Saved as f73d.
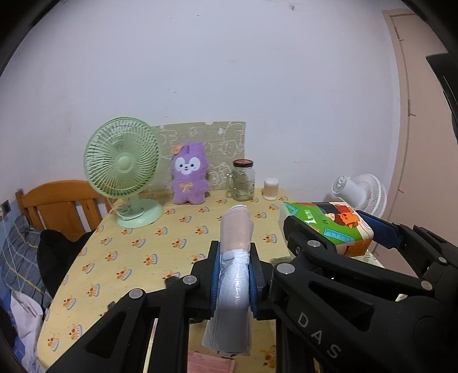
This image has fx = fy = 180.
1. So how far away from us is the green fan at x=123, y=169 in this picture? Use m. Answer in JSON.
{"value_m": 0.369}
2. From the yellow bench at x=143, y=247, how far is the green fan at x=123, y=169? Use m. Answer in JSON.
{"value_m": 0.202}
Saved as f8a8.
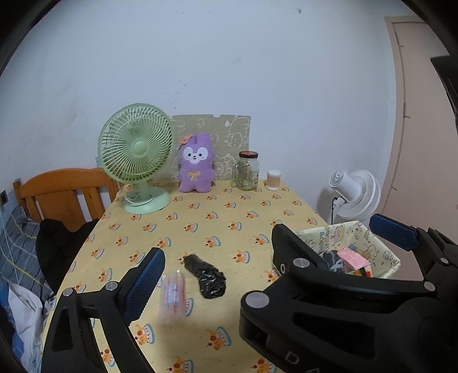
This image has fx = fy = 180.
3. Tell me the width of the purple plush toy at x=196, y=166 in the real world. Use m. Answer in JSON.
{"value_m": 0.124}
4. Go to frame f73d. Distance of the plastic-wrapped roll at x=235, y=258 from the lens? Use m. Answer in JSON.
{"value_m": 0.092}
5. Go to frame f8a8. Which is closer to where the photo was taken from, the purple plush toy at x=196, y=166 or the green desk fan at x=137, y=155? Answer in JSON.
{"value": "green desk fan"}
